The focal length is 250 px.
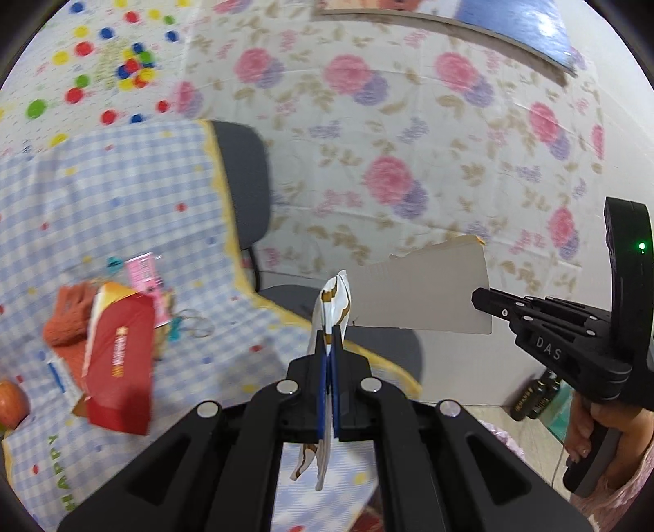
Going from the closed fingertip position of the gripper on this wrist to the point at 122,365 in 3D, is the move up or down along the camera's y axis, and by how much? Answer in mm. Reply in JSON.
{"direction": "down", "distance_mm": 55}

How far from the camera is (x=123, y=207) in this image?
10.79 inches

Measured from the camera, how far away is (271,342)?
1.153 ft

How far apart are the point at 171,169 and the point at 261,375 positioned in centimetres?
35.2

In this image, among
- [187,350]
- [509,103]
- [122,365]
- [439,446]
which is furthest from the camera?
[509,103]

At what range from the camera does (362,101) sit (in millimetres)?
460

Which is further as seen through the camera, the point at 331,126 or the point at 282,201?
the point at 282,201

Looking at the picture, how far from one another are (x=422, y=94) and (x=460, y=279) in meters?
0.47

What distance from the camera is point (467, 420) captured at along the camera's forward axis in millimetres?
56

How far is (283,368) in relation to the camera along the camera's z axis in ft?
1.00

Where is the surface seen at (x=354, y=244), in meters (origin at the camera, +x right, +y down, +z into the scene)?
(0.067, -0.075, 0.601)

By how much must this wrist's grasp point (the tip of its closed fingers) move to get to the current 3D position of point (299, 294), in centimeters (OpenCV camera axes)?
(-5.1, 0.0, 34.7)

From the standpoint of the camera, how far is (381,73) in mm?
419

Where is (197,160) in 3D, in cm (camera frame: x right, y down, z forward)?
(-22.8, -20.5, 37.0)

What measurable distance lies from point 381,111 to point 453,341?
0.63m

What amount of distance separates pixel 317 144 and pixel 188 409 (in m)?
0.56

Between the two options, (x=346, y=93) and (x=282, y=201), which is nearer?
(x=346, y=93)

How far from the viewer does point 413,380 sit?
297 mm

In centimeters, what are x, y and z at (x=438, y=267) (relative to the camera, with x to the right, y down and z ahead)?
(9.9, -0.8, 20.7)

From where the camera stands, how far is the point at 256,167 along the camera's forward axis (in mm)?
467

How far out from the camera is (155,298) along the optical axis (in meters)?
0.25

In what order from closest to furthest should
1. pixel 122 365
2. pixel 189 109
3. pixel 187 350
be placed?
pixel 122 365
pixel 187 350
pixel 189 109

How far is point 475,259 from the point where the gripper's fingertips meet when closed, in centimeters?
14.1

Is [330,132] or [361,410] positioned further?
[330,132]

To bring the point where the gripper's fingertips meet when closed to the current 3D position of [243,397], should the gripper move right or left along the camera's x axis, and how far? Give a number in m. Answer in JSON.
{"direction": "left", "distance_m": 0.094}

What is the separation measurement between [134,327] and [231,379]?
0.13 m
